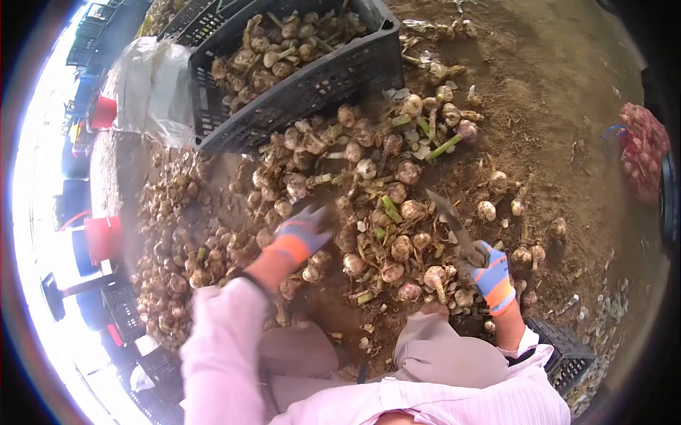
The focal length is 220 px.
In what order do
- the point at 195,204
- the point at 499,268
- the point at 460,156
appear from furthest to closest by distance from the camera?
the point at 195,204 > the point at 460,156 > the point at 499,268

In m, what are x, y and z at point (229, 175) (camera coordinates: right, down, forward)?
(-0.358, -0.090, 0.609)

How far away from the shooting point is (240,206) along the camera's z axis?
0.60m

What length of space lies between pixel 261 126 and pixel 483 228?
54.7cm

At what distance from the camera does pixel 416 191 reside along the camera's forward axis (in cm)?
47.9

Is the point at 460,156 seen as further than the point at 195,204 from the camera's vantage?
No

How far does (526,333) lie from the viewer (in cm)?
21.5

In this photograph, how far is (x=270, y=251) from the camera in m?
0.34

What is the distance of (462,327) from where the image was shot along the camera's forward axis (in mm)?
469

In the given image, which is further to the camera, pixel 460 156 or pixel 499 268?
pixel 460 156

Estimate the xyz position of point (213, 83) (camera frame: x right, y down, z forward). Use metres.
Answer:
(-0.338, -0.312, 0.421)

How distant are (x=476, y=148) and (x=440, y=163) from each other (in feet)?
0.34

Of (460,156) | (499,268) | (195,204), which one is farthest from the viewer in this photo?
(195,204)

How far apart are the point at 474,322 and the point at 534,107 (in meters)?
0.61

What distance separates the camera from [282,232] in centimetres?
38.0

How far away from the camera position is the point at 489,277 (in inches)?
10.18

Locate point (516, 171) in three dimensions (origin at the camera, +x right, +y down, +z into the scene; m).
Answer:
(0.422, -0.081, 0.407)

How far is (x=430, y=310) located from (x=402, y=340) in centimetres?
11.1

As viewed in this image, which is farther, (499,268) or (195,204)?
(195,204)

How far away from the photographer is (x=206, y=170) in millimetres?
613

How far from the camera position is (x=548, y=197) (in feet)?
1.28

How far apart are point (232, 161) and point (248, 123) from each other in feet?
0.89

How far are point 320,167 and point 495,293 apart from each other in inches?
17.87
